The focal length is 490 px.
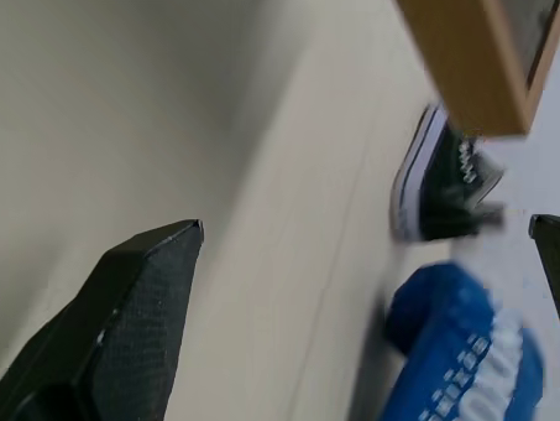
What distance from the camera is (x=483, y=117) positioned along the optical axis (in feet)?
0.49

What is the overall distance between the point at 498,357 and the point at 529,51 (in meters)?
0.26

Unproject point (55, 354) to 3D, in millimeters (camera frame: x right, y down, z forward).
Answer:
(-27, 17, 62)

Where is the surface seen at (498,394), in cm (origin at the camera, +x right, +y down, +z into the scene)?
(15.4, 12.9, 33.5)

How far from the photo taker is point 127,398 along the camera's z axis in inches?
2.71

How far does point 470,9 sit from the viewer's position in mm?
118

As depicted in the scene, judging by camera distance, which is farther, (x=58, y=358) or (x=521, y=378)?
(x=521, y=378)

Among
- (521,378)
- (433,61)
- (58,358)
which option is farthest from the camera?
(521,378)

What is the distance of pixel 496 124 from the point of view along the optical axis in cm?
14.9

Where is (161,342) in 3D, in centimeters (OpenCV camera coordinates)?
(-1.9, 2.1, 8.1)

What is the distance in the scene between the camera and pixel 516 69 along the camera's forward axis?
135 mm

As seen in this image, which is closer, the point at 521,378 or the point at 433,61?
the point at 433,61

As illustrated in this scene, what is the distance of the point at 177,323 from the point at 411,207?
1.169 ft

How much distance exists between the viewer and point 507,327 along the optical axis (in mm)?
355

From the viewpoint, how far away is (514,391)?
13.74 inches

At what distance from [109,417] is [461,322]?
1.026ft

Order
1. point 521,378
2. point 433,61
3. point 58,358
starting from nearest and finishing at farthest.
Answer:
point 58,358 < point 433,61 < point 521,378

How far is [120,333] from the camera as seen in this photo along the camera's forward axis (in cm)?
6.6

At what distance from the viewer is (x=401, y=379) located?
33.6cm

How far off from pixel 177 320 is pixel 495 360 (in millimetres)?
313

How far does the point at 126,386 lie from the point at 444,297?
31.4cm

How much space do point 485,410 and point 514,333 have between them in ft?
0.21
